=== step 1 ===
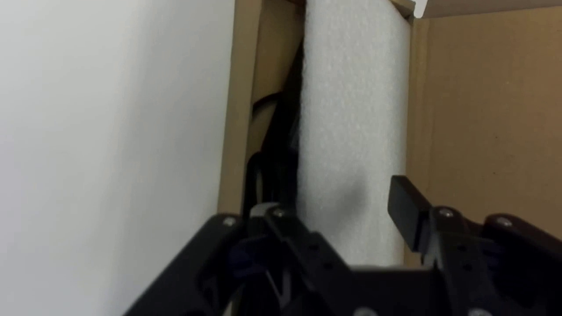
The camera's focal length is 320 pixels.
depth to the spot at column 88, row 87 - 7.0 in
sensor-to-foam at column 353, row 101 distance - 7.4 in
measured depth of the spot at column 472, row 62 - 8.9 in
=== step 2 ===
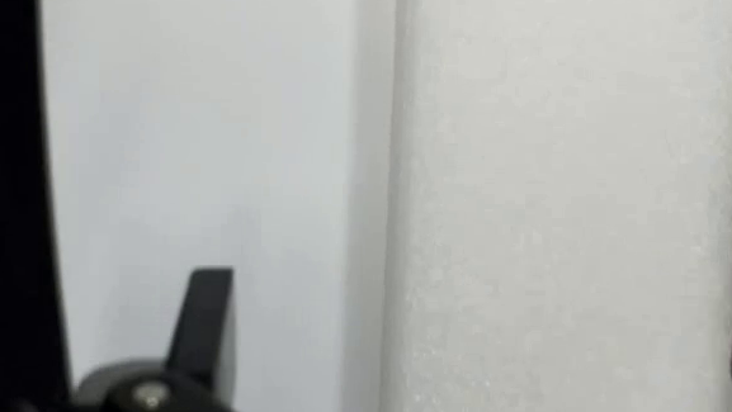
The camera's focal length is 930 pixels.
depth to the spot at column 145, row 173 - 9.3 in
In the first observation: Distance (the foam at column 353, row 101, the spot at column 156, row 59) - 4.8 in
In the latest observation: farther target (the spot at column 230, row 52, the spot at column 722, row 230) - the spot at column 722, row 230
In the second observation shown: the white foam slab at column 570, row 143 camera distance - 11.4 in
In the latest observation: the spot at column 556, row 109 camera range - 11.3 in
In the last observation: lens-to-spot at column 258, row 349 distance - 9.9 in
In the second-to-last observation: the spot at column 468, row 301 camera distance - 2.8 in
